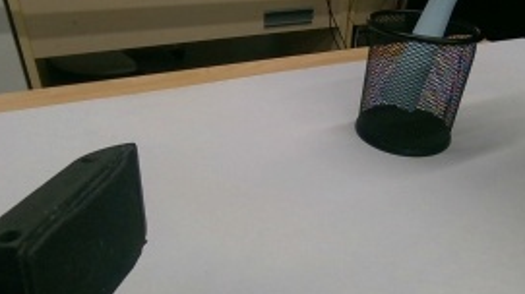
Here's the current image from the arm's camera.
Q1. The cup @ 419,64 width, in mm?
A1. Close to 73 mm.

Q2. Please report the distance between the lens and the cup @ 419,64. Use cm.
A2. 30.5 cm.

